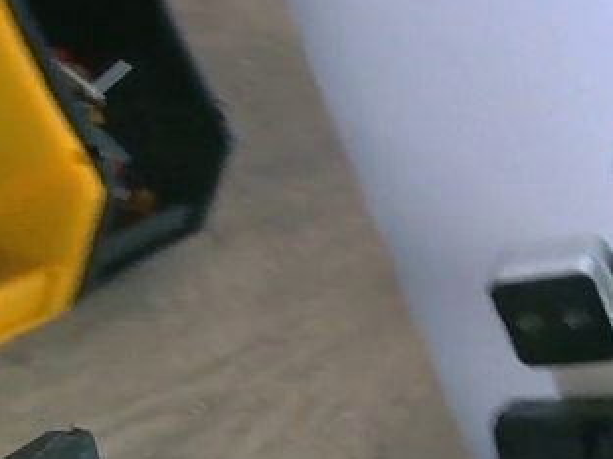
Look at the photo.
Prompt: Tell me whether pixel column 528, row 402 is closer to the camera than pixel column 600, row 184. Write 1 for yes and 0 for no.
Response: 1

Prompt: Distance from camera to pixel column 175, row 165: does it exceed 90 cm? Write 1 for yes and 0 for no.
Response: 0

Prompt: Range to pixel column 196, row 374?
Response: 48.0 cm

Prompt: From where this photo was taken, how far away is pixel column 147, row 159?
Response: 47.1 cm

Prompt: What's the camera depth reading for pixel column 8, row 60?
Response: 33.7 cm

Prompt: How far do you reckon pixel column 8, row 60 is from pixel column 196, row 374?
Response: 22.0 cm

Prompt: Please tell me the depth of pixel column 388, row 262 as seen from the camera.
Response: 76.1 cm

